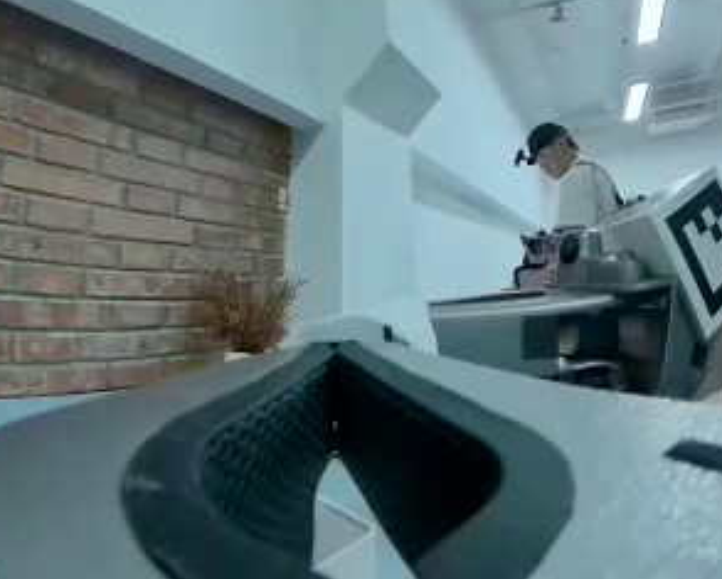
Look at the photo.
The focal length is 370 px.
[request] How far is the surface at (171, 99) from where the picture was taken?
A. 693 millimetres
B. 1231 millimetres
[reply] A. 693 millimetres
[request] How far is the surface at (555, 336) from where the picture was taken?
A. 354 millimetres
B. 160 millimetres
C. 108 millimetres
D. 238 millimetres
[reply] B. 160 millimetres
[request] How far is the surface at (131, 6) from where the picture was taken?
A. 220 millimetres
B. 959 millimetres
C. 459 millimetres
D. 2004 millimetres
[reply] C. 459 millimetres
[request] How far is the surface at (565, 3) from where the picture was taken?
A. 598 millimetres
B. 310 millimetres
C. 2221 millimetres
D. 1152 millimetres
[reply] C. 2221 millimetres
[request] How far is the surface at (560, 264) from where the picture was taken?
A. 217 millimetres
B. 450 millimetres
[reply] A. 217 millimetres
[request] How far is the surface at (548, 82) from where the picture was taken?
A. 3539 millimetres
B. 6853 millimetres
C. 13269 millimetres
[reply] A. 3539 millimetres
